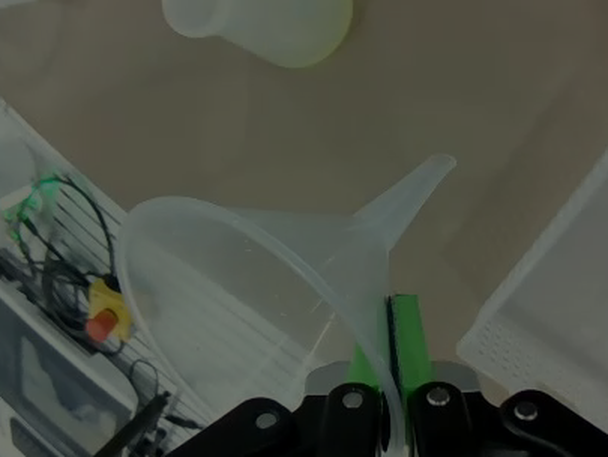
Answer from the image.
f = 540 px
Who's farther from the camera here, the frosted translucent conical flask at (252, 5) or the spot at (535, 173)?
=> the spot at (535, 173)
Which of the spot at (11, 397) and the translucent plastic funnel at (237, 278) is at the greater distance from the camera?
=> the spot at (11, 397)
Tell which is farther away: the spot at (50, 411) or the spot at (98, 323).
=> the spot at (50, 411)
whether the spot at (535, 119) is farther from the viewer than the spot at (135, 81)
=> no
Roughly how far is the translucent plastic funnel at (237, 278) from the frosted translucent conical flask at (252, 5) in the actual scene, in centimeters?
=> 24.0 cm
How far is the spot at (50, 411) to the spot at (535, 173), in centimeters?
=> 100.9 cm
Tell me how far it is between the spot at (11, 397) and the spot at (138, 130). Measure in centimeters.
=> 83.9 cm
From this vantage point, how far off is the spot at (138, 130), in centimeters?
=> 56.9 cm
